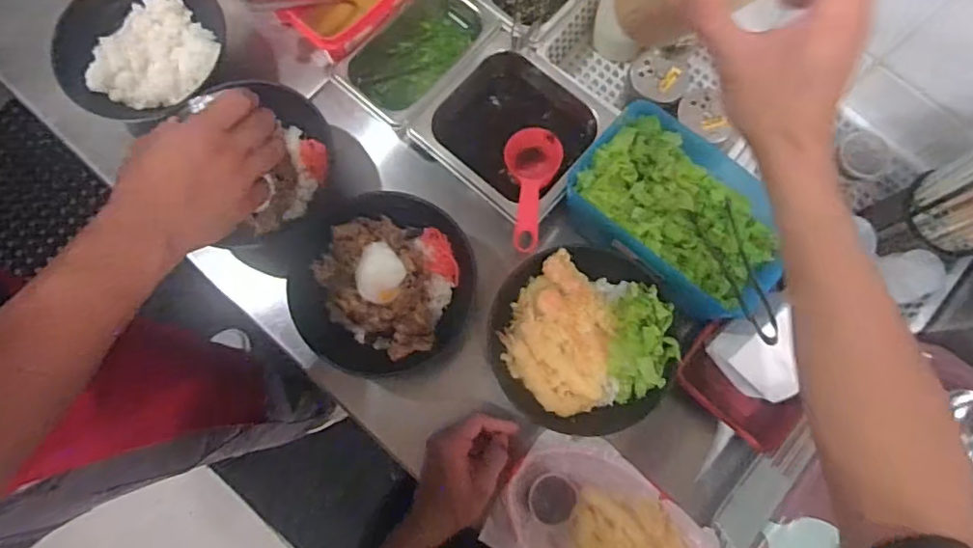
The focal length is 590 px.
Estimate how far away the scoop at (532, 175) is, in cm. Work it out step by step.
Endpoints: (549, 130), (514, 247)
Physical size ≈ 13.0 cm
Size in the image = √((549 − 514)² + (247 − 130)²) = 122 px
Distance = focal length × physical size / size in the image = 590 × 13.0 / 122 = 62.9 cm
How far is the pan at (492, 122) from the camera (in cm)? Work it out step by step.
Endpoints: (440, 100), (562, 199)
Physical size ≈ 17.6 cm
Size in the image = √((562 − 440)² + (199 − 100)²) = 157 px
Distance = focal length × physical size / size in the image = 590 × 17.6 / 157 = 66.1 cm
